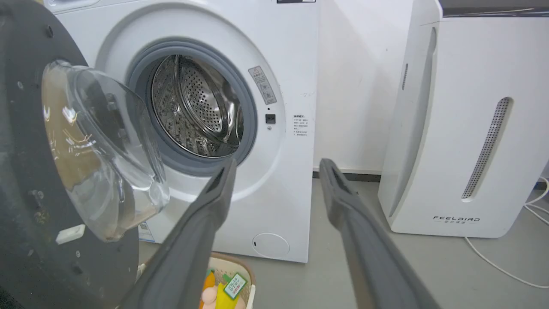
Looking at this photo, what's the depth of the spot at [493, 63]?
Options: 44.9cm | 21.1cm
44.9cm
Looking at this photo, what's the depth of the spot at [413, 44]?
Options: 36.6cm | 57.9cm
57.9cm
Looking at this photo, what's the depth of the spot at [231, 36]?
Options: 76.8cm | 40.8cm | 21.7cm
40.8cm
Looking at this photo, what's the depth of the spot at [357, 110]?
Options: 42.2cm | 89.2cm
89.2cm
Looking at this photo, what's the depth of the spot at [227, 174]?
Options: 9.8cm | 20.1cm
9.8cm
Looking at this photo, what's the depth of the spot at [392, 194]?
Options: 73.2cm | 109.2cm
73.2cm
